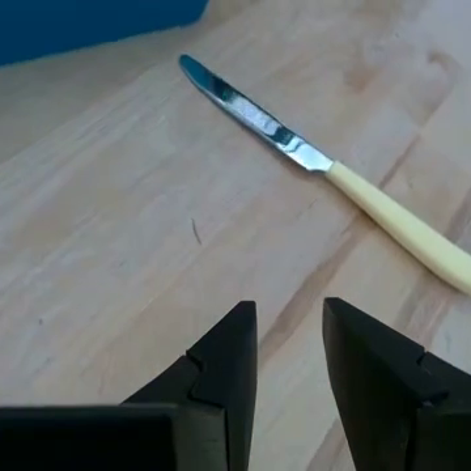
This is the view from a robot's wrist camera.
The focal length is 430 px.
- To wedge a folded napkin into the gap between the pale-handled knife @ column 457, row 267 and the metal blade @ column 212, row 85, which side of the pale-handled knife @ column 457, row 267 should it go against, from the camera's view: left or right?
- Left
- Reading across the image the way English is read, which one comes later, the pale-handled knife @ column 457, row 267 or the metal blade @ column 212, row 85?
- The pale-handled knife
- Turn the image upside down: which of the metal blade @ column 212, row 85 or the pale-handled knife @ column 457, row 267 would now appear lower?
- The metal blade
